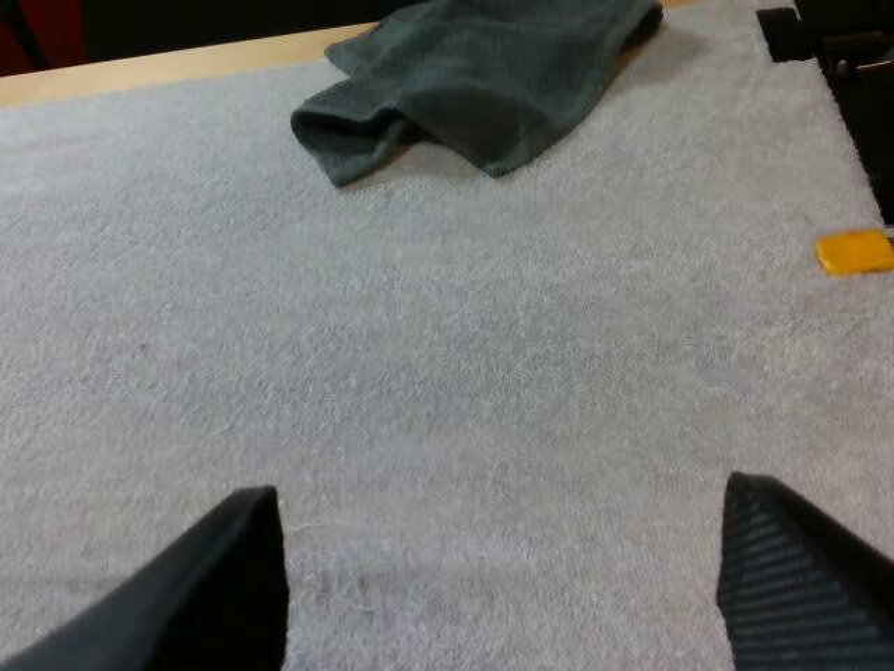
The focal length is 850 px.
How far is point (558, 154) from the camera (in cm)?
55.1
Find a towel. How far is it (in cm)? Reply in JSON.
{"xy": [485, 77], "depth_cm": 57.1}
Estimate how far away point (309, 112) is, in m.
0.572
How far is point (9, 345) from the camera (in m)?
0.548
